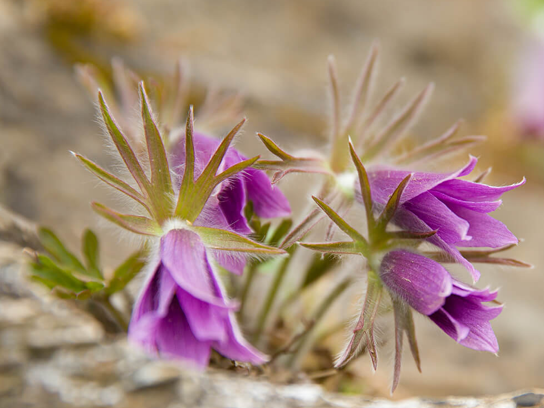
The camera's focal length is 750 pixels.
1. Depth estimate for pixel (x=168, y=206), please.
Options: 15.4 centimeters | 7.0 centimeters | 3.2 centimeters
15.4 centimeters
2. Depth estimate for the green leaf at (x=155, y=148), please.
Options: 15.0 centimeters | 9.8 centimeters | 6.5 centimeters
15.0 centimeters
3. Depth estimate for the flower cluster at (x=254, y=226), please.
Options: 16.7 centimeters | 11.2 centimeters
16.7 centimeters
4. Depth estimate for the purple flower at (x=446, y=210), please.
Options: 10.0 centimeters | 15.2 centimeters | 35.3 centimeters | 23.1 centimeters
15.2 centimeters
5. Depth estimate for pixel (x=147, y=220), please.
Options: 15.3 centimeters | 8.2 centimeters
15.3 centimeters
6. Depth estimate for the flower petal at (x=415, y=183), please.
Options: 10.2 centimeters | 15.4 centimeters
15.4 centimeters
